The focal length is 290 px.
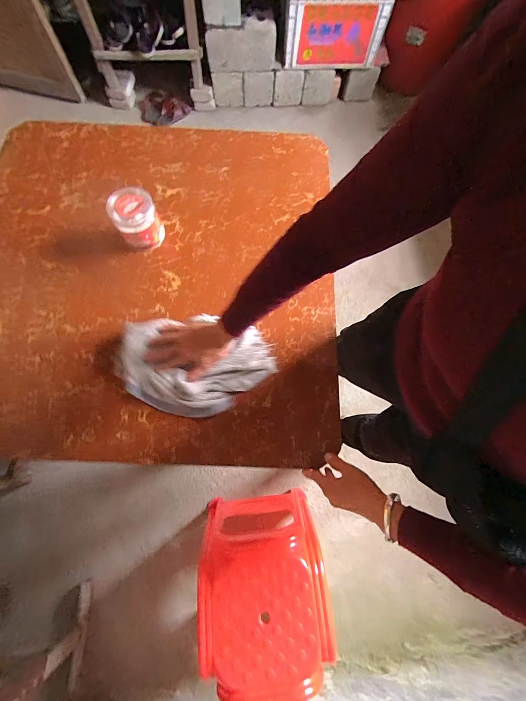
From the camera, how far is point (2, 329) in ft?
1.847

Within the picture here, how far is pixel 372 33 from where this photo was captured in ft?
4.662

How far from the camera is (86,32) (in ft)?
4.391

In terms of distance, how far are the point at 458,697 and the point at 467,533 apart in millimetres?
899

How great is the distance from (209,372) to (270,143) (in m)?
0.610

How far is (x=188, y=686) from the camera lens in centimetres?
85.4

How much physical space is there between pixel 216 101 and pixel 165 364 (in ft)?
5.850

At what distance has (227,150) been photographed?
2.339 feet

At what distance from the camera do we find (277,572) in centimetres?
60.8

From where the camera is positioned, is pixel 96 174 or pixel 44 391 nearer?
pixel 44 391

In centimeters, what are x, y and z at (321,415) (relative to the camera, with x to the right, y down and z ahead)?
(11.0, 12.2, 53.6)

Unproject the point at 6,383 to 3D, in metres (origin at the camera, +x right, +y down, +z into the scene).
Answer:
(-0.483, 0.062, 0.536)

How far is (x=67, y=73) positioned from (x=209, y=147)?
140.8cm

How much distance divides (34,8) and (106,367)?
5.801 feet

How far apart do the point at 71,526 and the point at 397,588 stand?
3.700 feet

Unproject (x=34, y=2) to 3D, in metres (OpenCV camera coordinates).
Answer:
(-0.959, -1.464, 1.198)

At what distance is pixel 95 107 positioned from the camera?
1.597 meters

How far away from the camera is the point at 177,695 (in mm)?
834

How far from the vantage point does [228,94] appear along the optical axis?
1.579 m

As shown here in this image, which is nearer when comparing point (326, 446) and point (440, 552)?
point (440, 552)

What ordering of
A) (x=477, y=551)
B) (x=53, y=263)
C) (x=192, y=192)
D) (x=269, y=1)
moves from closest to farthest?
(x=477, y=551) → (x=53, y=263) → (x=192, y=192) → (x=269, y=1)

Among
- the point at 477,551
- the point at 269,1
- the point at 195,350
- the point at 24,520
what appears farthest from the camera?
the point at 269,1
